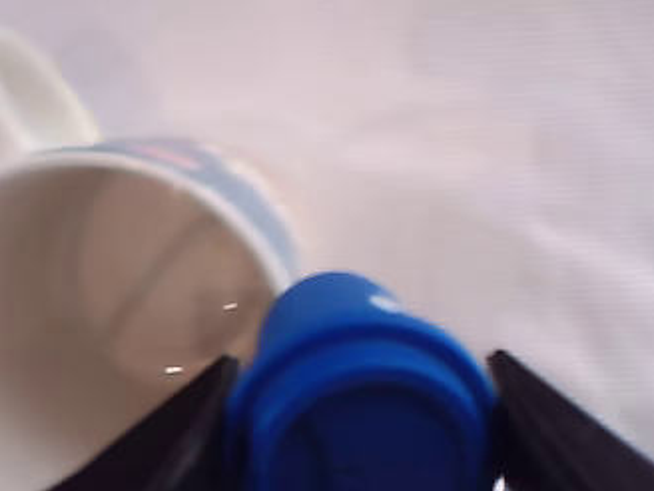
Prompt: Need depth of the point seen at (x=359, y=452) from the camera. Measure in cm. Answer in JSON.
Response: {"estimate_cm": 10.7}

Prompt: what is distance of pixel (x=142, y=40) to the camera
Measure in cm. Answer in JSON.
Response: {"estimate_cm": 23.9}

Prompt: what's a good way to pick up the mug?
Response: by its handle or rim, gently

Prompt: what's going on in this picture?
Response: a dark gripper is holding a shiny blue object next to a mug on a white, cloth-like surface.

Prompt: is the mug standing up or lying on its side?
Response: lying on its side

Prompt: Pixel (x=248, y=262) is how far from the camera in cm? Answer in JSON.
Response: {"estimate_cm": 25.2}

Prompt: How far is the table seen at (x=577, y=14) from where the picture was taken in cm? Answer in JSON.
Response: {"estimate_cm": 23.6}

